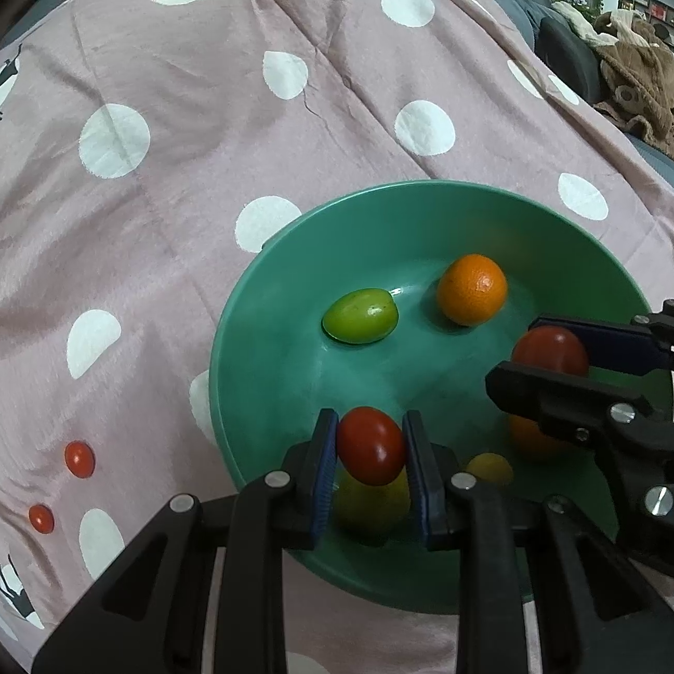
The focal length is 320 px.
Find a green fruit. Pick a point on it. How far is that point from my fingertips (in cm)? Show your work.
Where the fingertips would meet: pixel (372, 422), depth ≈ 13.1 cm
Green fruit: pixel (361, 316), depth ≈ 18.5 cm
Ahead = object depth - fingertip depth = 18.5 - 13.1 = 5.4 cm
Right of the fingertips ≈ -0.6 cm
Down from the fingertips ≈ -4.8 cm
Straight-line distance = sqrt(ahead^2 + right^2 + down^2) = sqrt(5.4^2 + (-0.6)^2 + (-4.8)^2) = 7.2 cm
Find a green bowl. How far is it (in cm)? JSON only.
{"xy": [269, 322], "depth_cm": 15.3}
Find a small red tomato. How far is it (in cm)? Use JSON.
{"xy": [371, 446], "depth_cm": 10.2}
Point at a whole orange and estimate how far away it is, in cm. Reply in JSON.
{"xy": [472, 289], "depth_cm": 17.6}
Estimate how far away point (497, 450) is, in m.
0.158
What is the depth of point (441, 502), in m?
0.071
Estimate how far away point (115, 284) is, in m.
0.216
